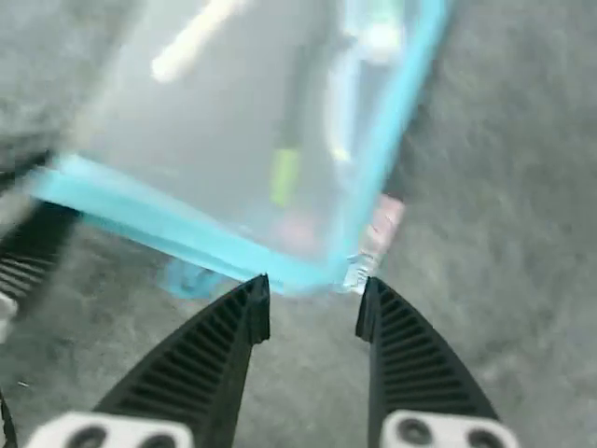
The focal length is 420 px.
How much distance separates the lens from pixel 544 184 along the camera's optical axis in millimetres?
250

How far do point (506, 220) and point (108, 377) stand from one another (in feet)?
0.871

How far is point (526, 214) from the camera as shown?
9.95 inches

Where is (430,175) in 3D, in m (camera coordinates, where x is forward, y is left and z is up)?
(0.248, -0.072, 0.029)

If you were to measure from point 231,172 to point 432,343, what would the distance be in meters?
0.171

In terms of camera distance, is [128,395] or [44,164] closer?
[128,395]

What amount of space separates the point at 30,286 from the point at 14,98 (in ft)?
0.471

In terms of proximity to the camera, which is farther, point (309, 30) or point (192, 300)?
point (192, 300)

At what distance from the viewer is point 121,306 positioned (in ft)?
0.847

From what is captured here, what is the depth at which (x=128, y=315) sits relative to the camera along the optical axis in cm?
25.9

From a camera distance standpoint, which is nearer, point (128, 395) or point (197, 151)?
point (128, 395)

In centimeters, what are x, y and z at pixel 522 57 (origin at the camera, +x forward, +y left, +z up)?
(23.7, -12.1, 9.4)

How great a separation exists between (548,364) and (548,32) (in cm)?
20.1

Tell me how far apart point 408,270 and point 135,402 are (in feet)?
0.661

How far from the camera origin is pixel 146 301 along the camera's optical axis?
0.258 m

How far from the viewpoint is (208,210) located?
0.247 metres

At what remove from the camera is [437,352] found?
9.8 cm

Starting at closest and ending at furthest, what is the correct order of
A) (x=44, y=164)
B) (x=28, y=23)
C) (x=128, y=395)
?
1. (x=128, y=395)
2. (x=44, y=164)
3. (x=28, y=23)

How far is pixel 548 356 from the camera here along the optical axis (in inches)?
10.60

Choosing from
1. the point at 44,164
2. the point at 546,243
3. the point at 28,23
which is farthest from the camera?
the point at 546,243

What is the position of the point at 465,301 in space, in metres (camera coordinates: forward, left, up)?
(0.262, -0.098, -0.048)

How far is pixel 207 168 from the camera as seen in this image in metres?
0.243

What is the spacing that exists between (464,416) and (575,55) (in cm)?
23.9
